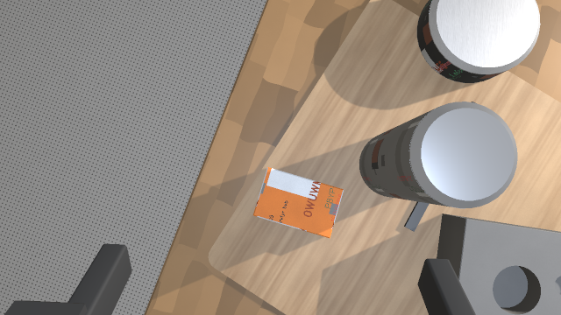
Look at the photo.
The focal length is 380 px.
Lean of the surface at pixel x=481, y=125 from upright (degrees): 90
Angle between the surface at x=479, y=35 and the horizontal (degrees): 0
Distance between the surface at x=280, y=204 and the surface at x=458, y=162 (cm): 14.8
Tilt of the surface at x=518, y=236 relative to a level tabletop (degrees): 0
